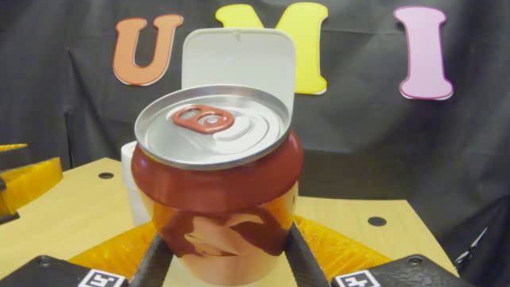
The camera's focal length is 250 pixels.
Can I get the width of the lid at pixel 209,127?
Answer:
roughly 5.5 centimetres
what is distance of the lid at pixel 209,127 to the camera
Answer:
roughly 8.5 centimetres
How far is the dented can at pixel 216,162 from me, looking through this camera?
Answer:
roughly 7.2 centimetres
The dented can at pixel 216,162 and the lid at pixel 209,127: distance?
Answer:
roughly 1.7 centimetres
